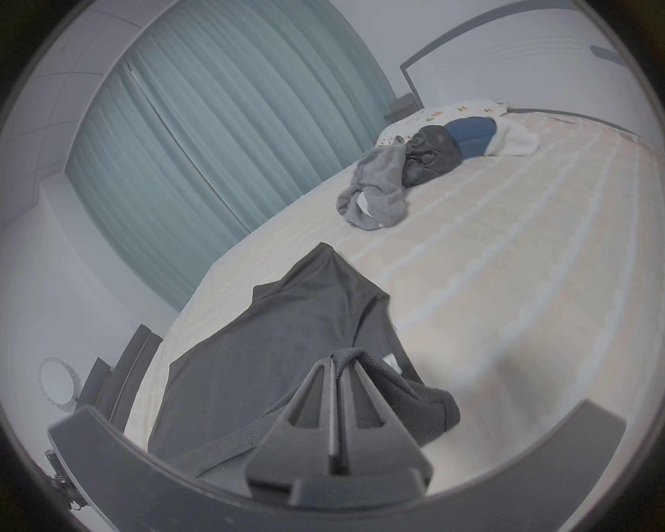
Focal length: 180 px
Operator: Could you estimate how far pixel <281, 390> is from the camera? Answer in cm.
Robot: 18.4 cm
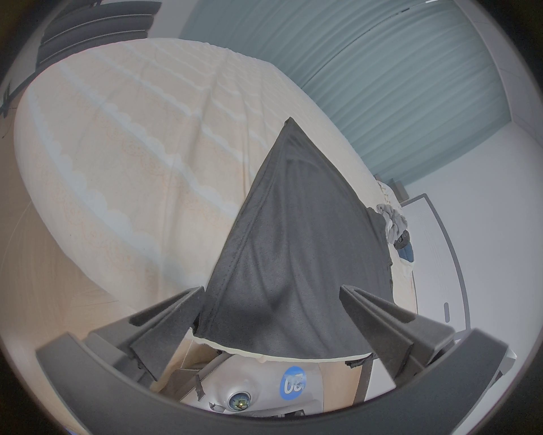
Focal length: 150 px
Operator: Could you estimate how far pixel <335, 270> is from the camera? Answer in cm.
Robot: 21.2 cm
